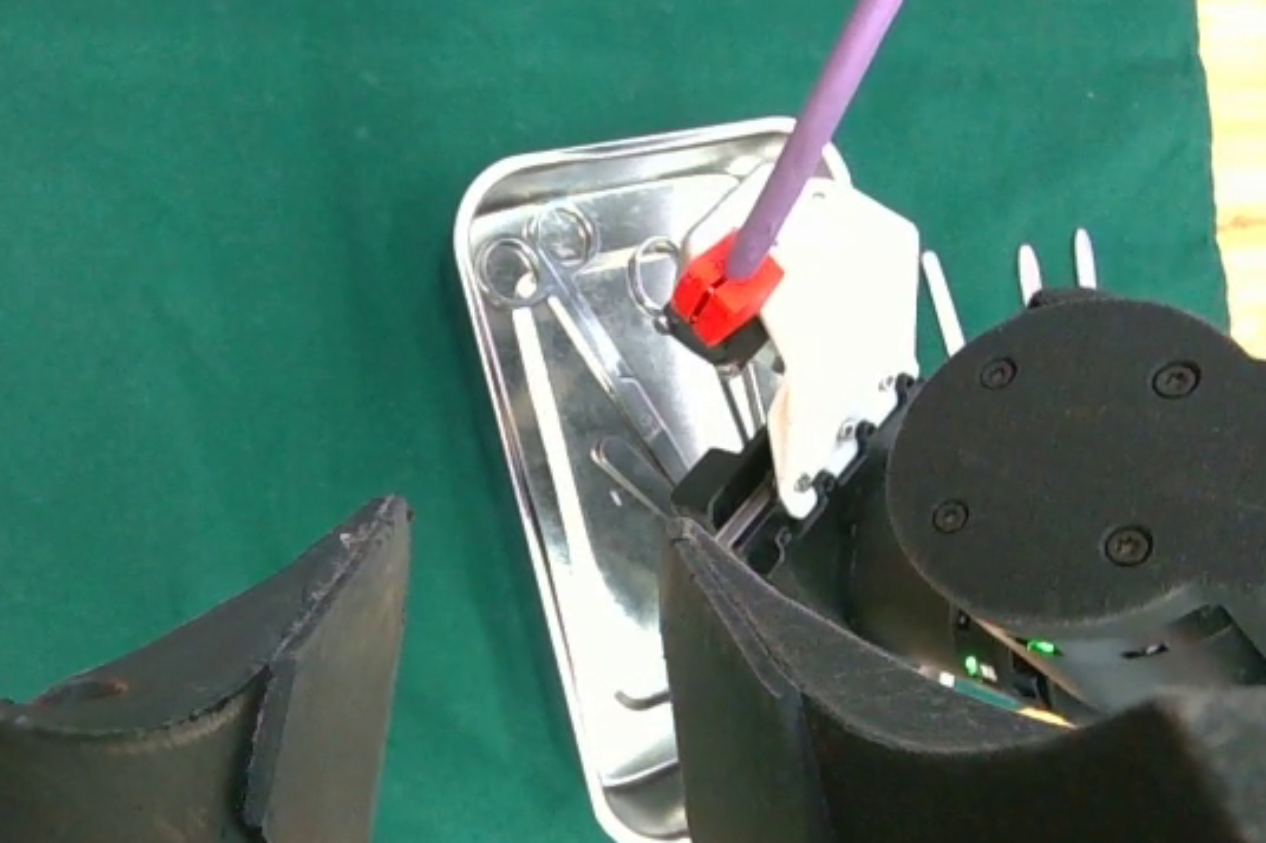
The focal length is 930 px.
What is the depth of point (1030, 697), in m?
0.213
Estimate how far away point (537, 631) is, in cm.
34.1
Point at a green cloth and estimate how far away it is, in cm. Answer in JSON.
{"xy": [192, 138], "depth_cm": 30.2}
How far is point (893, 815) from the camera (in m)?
0.053
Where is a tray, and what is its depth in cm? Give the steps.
Position in the image: (591, 204)
Edge pixels: (584, 775), (624, 143)
Span in pixels = sqrt((624 - 584)^2 + (775 - 143)^2) = 633 px
Actual span ≈ 22.7 cm
Depth = focal length * actual span / span in pixels = 930 * 22.7 / 633 = 33.4 cm
